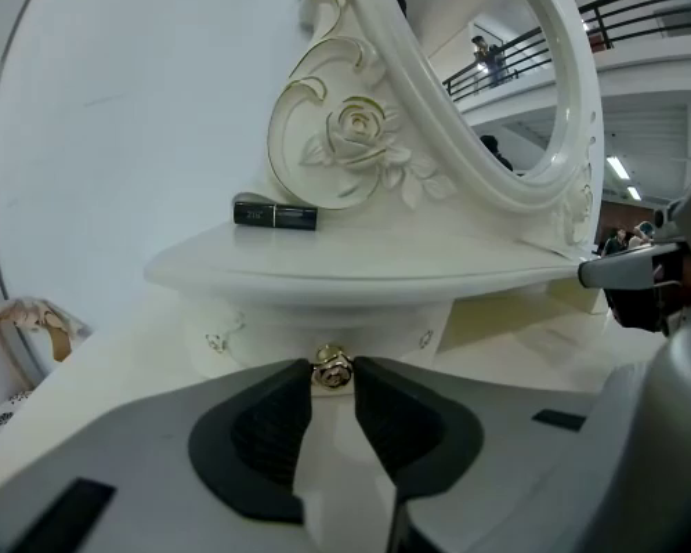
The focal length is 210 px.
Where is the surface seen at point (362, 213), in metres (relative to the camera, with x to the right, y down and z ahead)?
(0.018, -0.064, 0.205)

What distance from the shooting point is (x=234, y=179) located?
0.560 ft

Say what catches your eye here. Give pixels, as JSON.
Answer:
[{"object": "raised back shelf", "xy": [357, 271]}, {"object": "gold knob", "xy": [330, 368]}]

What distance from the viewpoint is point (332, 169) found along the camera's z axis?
0.578 ft

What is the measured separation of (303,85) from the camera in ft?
0.465

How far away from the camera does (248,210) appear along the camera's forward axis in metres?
0.158

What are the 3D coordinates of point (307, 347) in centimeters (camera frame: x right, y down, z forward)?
(-2.0, 3.9, 11.2)

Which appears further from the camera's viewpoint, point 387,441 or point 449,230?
point 449,230

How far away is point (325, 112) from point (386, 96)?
6.9cm

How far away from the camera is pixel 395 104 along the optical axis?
168 mm

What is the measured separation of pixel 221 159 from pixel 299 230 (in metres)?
0.110

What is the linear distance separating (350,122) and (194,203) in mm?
174

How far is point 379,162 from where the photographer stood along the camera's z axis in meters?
0.185

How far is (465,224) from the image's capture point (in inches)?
9.51

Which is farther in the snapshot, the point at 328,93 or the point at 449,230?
the point at 449,230

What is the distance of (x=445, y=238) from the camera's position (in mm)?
241

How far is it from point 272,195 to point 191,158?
0.337 ft
